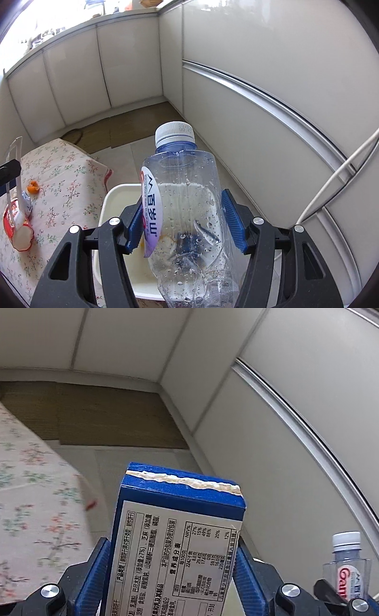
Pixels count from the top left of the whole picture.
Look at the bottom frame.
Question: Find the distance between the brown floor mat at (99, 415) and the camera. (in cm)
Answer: 88.9 cm or so.

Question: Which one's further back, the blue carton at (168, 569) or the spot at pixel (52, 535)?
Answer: That would be the spot at pixel (52, 535).

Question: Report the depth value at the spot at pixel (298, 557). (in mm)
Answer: About 516 mm from the camera.

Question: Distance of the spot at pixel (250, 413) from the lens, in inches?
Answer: Around 26.1 in.

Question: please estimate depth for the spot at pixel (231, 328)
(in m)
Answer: 0.715 m, roughly.

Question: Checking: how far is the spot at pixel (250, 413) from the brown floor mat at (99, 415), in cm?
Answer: approx 55.2 cm

